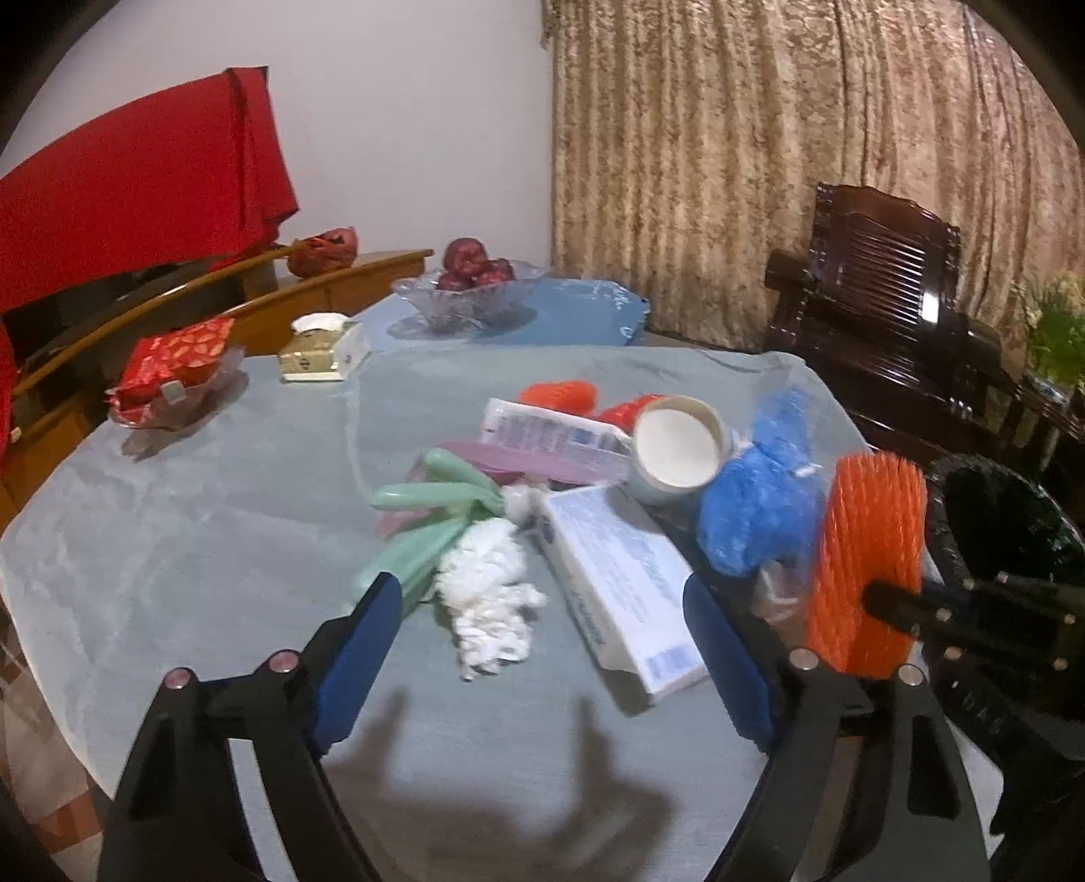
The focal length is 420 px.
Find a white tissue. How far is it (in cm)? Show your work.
Pixel: (476, 580)
Endpoints: (449, 609), (530, 584)
Apparent size = √((530 - 449)² + (609 - 584)²) = 85 px
Actual size ≈ 4.3 cm
Depth = focal length · actual size / apparent size = 420 · 4.3 / 85 = 21.2 cm
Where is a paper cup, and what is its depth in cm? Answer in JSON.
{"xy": [683, 442], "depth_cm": 20.7}
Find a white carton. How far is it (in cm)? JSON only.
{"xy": [623, 577], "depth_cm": 19.8}
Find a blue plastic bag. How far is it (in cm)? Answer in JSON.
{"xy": [763, 509], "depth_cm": 17.8}
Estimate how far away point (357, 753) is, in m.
0.147
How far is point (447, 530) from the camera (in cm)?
22.1
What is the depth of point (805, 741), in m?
0.046
